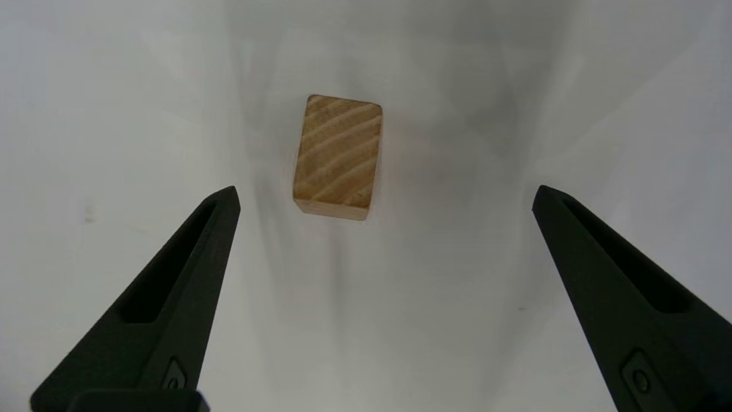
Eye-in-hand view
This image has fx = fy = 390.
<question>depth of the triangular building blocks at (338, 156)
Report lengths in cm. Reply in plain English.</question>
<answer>The depth is 12.6 centimeters.</answer>
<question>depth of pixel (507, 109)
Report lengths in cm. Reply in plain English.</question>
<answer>The depth is 12.7 centimeters.</answer>
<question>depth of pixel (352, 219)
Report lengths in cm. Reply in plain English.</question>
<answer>The depth is 15.4 centimeters.</answer>
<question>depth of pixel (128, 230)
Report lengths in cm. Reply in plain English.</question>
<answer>The depth is 17.2 centimeters.</answer>
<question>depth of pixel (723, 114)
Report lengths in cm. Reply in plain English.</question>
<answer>The depth is 12.2 centimeters.</answer>
